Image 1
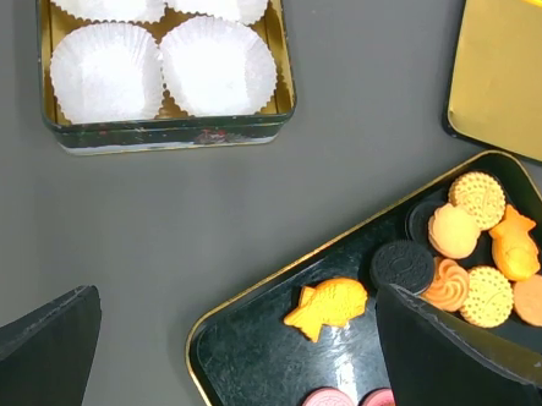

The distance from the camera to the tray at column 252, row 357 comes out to 34 cm.
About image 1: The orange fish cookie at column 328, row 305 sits 35 cm from the camera.
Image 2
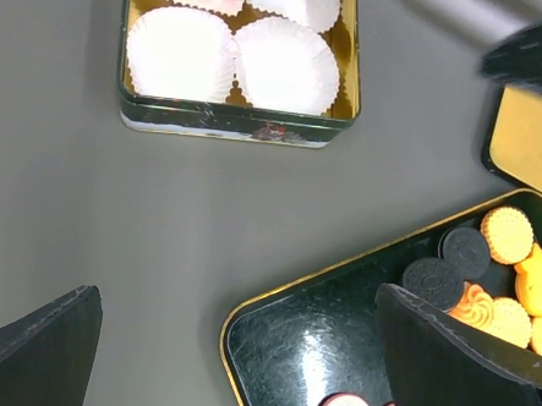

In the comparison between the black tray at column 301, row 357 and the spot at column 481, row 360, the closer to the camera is the spot at column 481, row 360.
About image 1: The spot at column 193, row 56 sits 35 cm from the camera.
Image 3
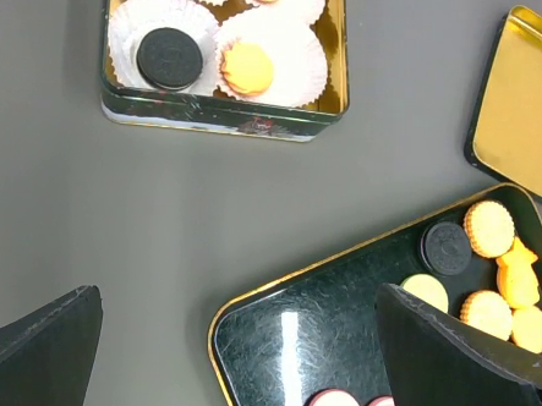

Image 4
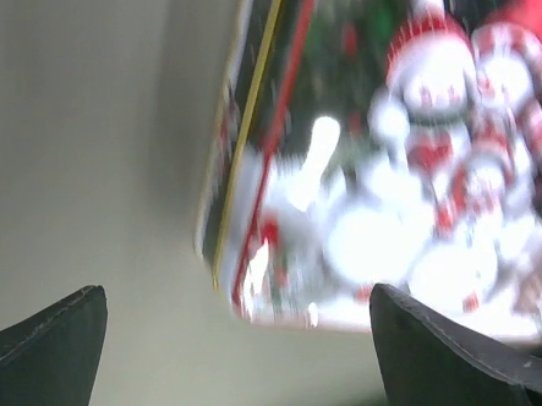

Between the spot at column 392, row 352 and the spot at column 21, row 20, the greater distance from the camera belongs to the spot at column 21, row 20.
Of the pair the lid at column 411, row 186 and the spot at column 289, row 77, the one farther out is the lid at column 411, row 186.
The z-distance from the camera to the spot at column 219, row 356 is 24 cm.
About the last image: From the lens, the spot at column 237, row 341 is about 24 cm away.
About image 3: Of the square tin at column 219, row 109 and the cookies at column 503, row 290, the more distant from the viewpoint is the cookies.
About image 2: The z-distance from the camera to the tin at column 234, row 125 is 35 cm.
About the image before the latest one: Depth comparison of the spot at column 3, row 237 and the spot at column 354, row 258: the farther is the spot at column 354, row 258.
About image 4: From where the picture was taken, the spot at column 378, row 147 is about 17 cm away.
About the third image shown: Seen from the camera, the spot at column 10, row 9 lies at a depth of 33 cm.
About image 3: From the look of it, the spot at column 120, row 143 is 34 cm from the camera.
